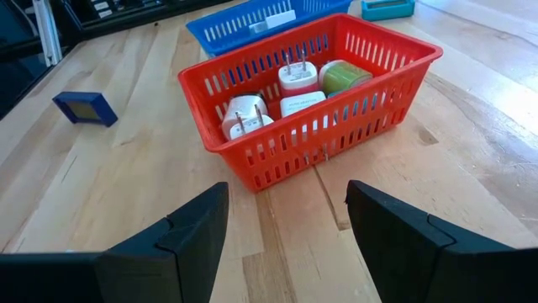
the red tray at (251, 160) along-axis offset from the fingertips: 2.1in
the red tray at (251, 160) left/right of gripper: left
